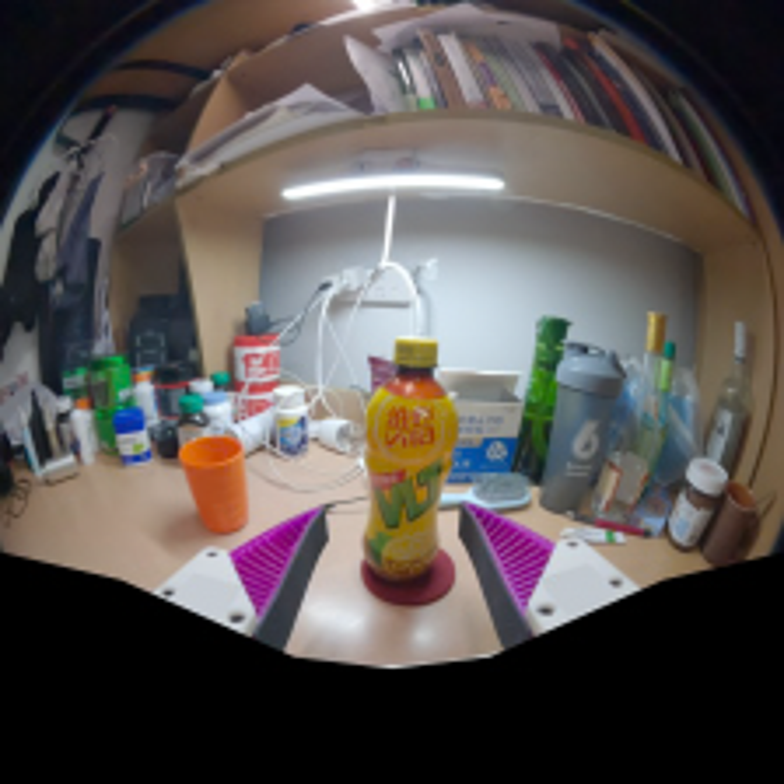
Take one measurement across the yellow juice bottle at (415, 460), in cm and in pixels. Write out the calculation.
Actual size ≈ 5.3 cm
Edge pixels: (365, 460), (449, 460)
Size in pixels = 449 - 365 = 84 px
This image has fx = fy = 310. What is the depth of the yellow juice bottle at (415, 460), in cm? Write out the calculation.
Depth = focal length · actual size / size in pixels = 310 · 5.3 / 84 = 19.6 cm
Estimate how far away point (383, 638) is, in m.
0.179
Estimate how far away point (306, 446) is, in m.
0.490
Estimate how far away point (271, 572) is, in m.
0.091
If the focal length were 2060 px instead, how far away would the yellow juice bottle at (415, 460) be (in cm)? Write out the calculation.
Depth = focal length · actual size / size in pixels = 2060 · 5.3 / 84 = 130.0 cm
